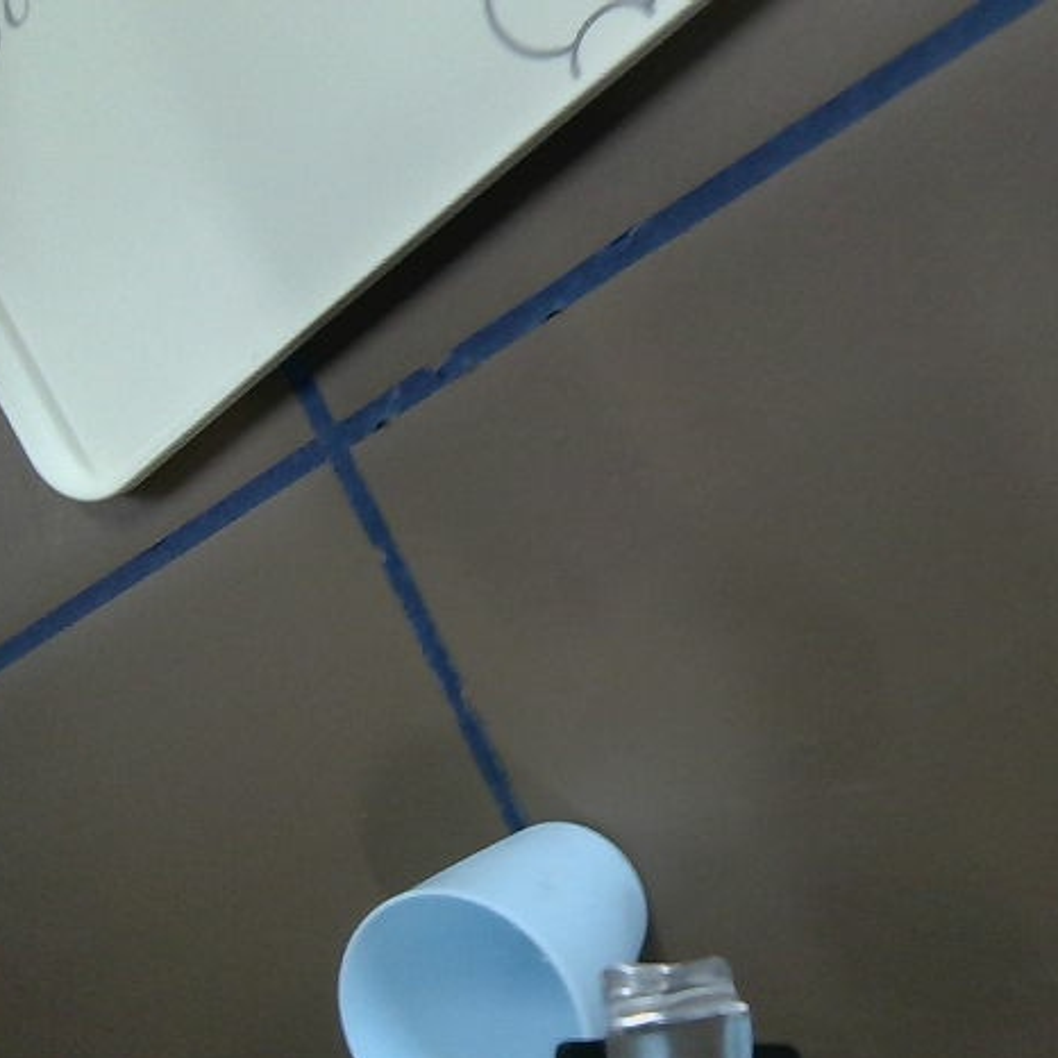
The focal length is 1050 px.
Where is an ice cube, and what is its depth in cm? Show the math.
Location: (673, 1015)
Edge pixels: (607, 1023), (752, 1023)
Span in pixels = 752 - 607 = 145 px
Real span ~ 2.1 cm
Depth = focal length * real span / span in pixels = 1050 * 2.1 / 145 = 15.2 cm
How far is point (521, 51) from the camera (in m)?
0.337
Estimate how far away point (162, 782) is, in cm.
42.8
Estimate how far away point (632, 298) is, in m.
0.333
